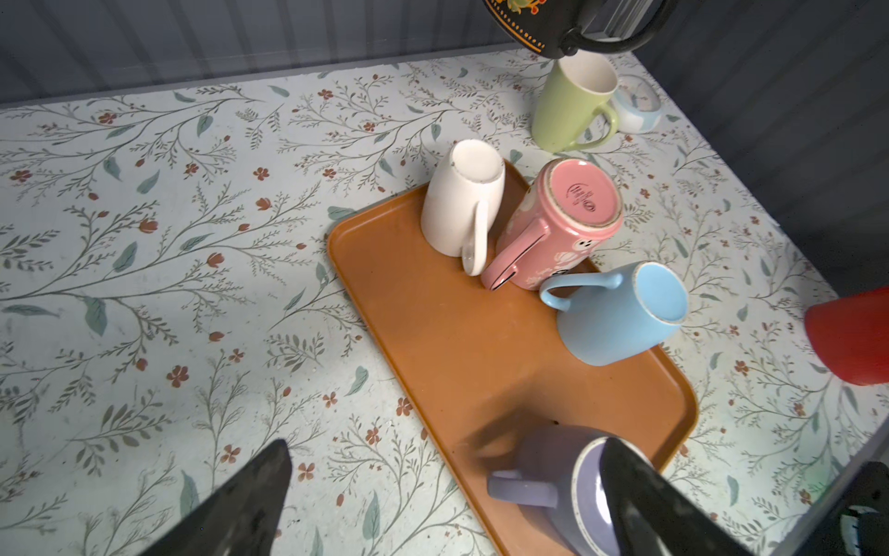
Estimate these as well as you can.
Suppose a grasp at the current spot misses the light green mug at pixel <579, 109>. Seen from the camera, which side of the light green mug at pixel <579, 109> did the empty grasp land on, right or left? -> Left
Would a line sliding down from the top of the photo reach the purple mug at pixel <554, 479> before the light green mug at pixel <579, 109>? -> No
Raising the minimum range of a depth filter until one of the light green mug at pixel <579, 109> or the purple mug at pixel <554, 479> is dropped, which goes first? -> The purple mug
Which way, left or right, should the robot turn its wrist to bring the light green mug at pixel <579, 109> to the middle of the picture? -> Right
